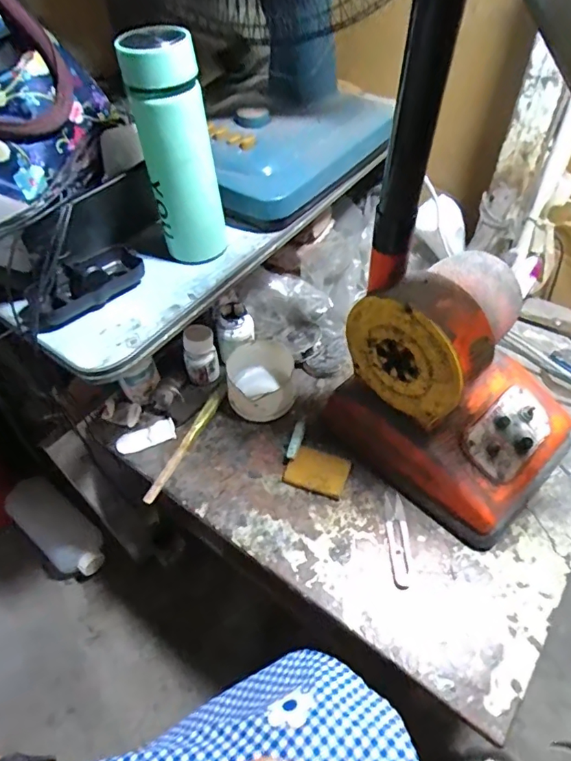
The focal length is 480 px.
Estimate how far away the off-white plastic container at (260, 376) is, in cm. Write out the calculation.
Endpoints: (260, 340), (260, 423)
Real span ≈ 11.0 cm
Apparent span = 423 − 340 = 83 px
Depth = focal length × real span ÷ apparent span = 480 × 11.0 ÷ 83 = 63.6 cm
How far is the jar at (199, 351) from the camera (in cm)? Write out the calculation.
Endpoints: (193, 324), (205, 386)
Real span ≈ 8.3 cm
Apparent span = √((205 − 193)² + (386 − 324)²) = 63 px
Depth = focal length × real span ÷ apparent span = 480 × 8.3 ÷ 63 = 63.2 cm
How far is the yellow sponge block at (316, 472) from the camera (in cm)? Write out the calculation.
Endpoints: (286, 464), (345, 483)
Real span ≈ 7.4 cm
Apparent span = √((345 − 286)² + (483 − 464)²) = 62 px
Depth = focal length × real span ÷ apparent span = 480 × 7.4 ÷ 62 = 57.3 cm
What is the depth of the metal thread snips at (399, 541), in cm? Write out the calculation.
Endpoints: (388, 493), (400, 590)
Real span ≈ 10.4 cm
Apparent span = √((400 − 388)² + (590 − 493)²) = 98 px
Depth = focal length × real span ÷ apparent span = 480 × 10.4 ÷ 98 = 50.9 cm
